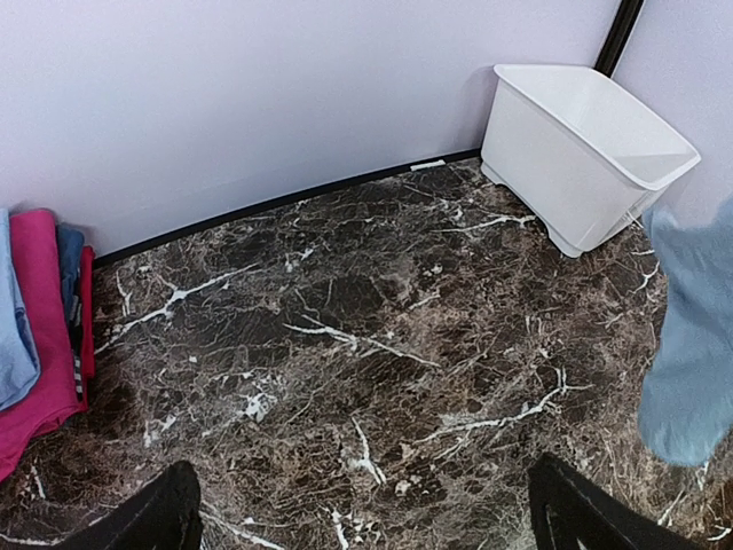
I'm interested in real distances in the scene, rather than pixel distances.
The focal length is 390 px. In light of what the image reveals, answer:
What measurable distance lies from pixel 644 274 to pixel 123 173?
0.74 m

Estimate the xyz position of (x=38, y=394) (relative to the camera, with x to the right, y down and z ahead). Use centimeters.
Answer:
(-27.1, 10.1, 24.7)

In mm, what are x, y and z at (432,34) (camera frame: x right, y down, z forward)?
(97, -309, 433)

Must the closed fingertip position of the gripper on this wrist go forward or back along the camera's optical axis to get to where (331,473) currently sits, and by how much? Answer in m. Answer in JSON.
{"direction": "forward", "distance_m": 0.237}

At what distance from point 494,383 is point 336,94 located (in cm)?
38.5

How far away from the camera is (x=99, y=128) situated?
338mm

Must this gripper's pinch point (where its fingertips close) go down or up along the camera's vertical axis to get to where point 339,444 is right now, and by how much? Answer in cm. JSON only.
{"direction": "down", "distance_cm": 10.4}

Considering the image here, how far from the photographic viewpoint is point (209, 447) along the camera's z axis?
33.2 cm

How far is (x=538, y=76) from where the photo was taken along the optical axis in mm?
524

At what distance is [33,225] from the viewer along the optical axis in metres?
0.33

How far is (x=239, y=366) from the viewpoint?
38.3 cm

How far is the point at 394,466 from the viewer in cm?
33.7

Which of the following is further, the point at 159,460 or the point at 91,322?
the point at 91,322

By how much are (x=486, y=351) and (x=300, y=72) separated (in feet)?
1.24

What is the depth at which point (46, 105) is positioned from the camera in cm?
28.5

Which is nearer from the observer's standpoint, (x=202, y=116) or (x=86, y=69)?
(x=86, y=69)

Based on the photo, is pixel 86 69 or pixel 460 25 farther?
pixel 460 25

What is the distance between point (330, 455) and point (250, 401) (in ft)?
0.31

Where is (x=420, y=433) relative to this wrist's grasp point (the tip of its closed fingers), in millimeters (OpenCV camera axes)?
(60, 99, 265)

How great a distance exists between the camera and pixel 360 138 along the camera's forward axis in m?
0.53

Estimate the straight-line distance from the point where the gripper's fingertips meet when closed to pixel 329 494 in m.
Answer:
0.27

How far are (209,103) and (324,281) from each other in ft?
0.80

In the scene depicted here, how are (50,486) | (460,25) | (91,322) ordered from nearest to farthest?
(50,486) → (91,322) → (460,25)

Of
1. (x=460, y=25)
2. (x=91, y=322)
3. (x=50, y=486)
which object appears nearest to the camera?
(x=50, y=486)

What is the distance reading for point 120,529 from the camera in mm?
56

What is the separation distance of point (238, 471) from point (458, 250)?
0.36 metres

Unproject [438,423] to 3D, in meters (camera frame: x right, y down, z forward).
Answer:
(0.080, 0.145, 0.365)
